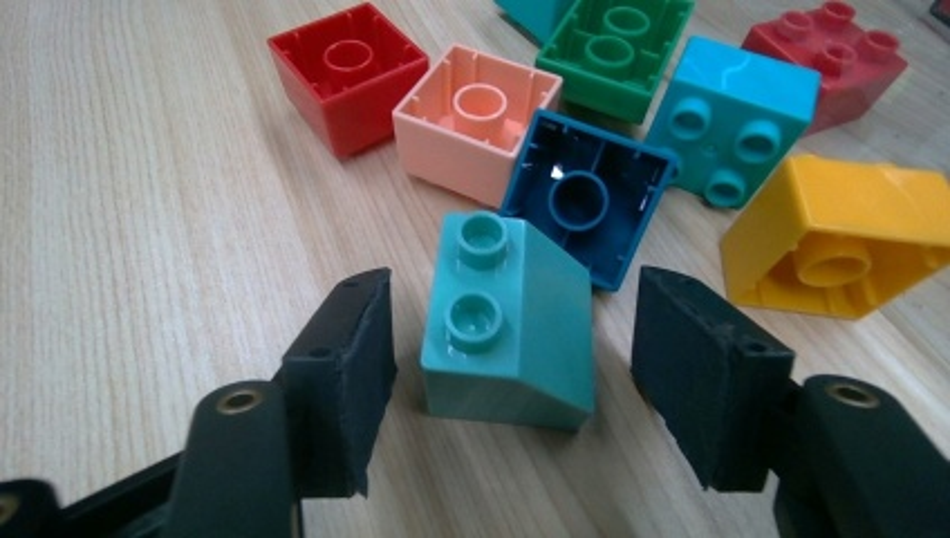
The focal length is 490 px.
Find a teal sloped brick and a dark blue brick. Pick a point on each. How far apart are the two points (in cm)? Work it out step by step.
Teal sloped brick: pixel (509, 326), depth ≈ 8.1 cm
Dark blue brick: pixel (583, 196), depth ≈ 11.3 cm
Gap in the image plane ≈ 3.3 cm
Depth gap = 11.3 - 8.1 = 3.2 cm
Straight-line distance = √(gap in the image plane² + depth gap²) = √(3.3² + 3.2²) = 4.6 cm
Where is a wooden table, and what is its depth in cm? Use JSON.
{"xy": [135, 225], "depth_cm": 12.5}
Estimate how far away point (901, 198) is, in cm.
9.5
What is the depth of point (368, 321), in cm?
7.3
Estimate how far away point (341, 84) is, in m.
0.13
